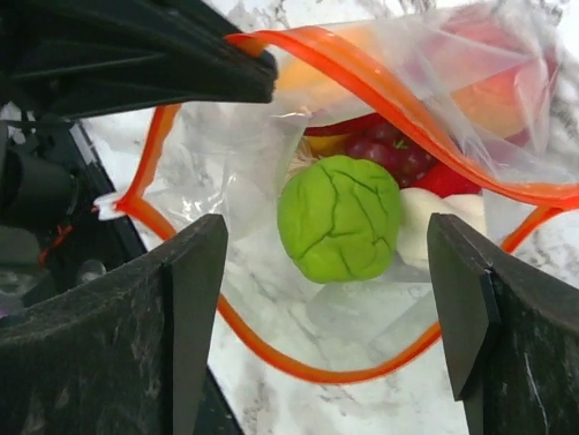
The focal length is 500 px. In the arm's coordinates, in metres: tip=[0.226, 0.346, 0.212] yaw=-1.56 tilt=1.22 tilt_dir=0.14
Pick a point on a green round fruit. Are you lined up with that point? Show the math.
Green round fruit: at (341, 195)
Going straight down, the gripper lands at: (415, 266)
Offset right in the picture ≈ -0.027 m
Offset up in the picture ≈ 0.032 m
Picture right, in the arm's axes = (cos(yaw), sin(yaw)) = (cos(-1.56), sin(-1.56)) = (0.011, -1.000)
Picture up, in the arm's axes = (-sin(yaw), cos(yaw)) = (1.000, 0.011)
Move = offset right × picture right + offset up × picture up = -0.027 × (0.011, -1.000) + 0.032 × (1.000, 0.011) = (0.032, 0.027) m
Target = tip + move = (0.226, 0.346) + (0.032, 0.027) = (0.258, 0.373) m
Length of the move = √(0.032² + 0.027²) = 0.042 m
Lined up (within 0.02 m)? 0.042 ≥ 0.02, so no
